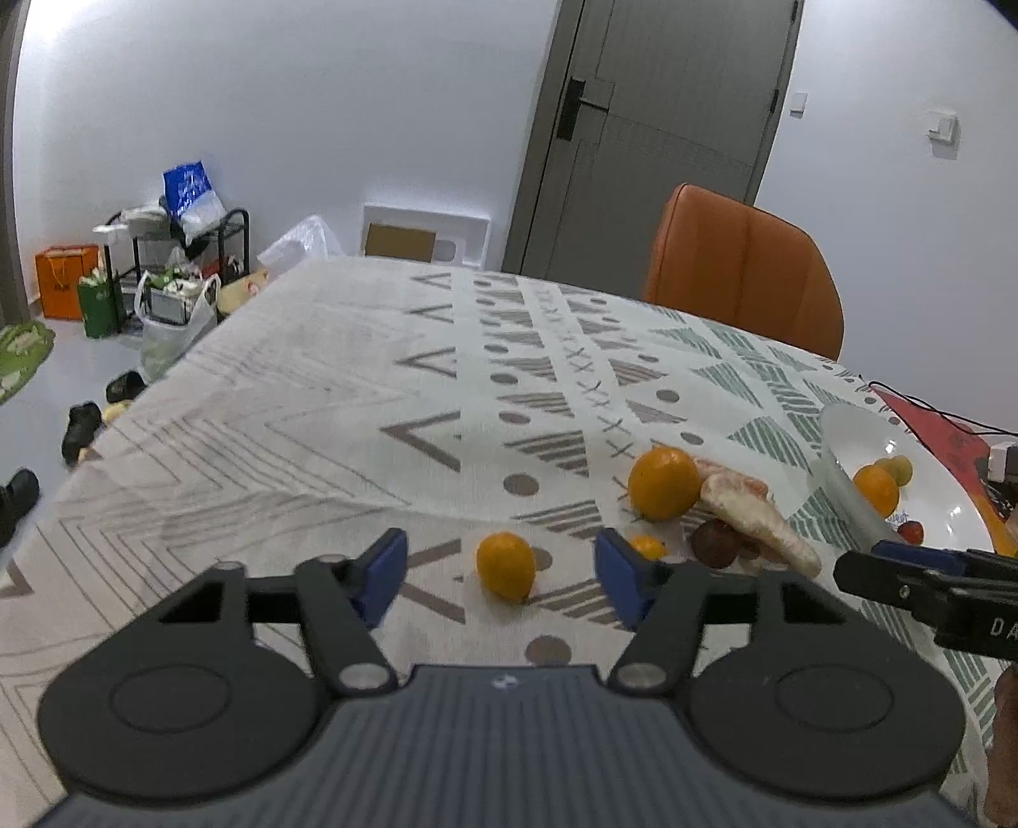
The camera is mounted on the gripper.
> Say the depth of the white plate. Round it.
33 centimeters
> Say the depth of the black rack at [235, 222]. Round it.
146 centimeters
> Say the depth of the small orange citrus fruit at [507, 567]. Round it.
18 centimeters
> If I drew a straight line from the black rack at [235, 222] to the white plate at [857, 438], how long would it be? Round it.
191 centimeters
